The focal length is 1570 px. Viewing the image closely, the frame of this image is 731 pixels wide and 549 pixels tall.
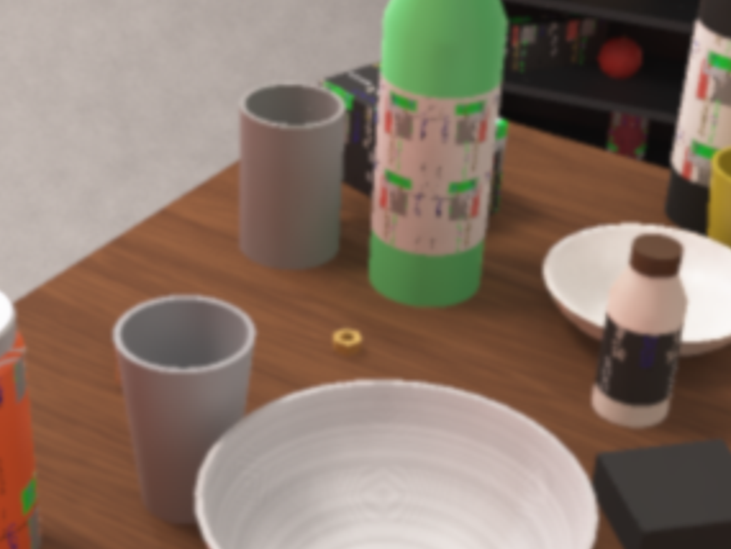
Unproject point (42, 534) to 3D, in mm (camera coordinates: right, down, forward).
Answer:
(-172, 138, 829)

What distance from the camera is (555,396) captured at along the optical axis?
0.963 meters

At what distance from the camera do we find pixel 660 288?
898 mm

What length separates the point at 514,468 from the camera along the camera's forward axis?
0.826 meters

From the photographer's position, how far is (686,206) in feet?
3.761

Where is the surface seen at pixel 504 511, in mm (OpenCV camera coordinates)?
(74, 126, 823)

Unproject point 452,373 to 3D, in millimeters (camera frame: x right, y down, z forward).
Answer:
(55, 62, 979)

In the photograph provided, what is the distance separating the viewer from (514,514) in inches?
32.23

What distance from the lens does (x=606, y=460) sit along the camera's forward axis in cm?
86.2

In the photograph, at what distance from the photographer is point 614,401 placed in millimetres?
935

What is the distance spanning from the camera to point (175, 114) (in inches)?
116.14

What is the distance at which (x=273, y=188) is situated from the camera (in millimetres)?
1048
